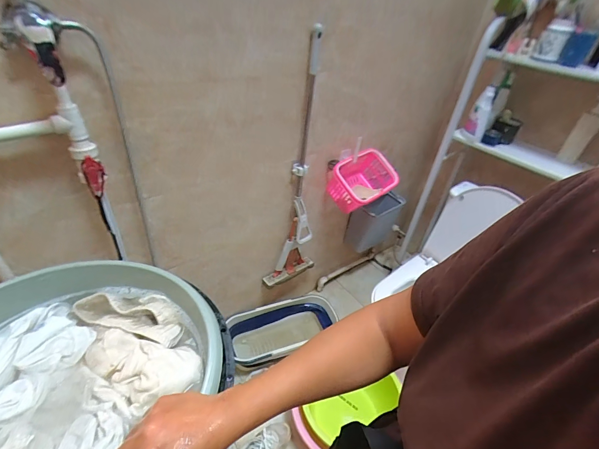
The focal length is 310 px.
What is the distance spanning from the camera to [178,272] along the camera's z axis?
109.5 centimetres

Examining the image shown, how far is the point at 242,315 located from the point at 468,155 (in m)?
1.345

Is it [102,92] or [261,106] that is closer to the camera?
[102,92]

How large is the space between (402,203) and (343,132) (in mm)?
585

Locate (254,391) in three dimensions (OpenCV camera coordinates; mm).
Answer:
(-52, 194, 360)

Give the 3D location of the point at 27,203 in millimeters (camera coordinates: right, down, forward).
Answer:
(-621, -48, 709)

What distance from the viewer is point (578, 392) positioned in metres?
0.183

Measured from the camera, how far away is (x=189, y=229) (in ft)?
3.379

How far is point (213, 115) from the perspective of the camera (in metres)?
0.872

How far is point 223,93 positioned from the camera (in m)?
0.841

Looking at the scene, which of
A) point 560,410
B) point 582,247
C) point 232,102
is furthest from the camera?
point 232,102

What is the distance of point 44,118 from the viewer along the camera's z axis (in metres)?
0.633

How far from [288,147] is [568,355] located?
3.330ft

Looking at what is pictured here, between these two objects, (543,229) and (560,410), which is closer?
(560,410)

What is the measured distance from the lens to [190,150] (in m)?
0.879

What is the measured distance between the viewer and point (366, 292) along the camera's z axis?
6.149ft

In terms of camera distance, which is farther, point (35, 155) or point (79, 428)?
point (35, 155)

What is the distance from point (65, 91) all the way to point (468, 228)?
1.460 m

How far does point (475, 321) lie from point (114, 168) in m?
0.825

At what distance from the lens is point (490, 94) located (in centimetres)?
121.4

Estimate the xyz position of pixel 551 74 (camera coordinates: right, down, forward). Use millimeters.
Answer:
(987, -587, 1217)

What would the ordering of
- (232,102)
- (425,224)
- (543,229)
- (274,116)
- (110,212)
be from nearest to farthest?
(543,229)
(110,212)
(232,102)
(274,116)
(425,224)

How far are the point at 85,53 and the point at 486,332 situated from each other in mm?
801
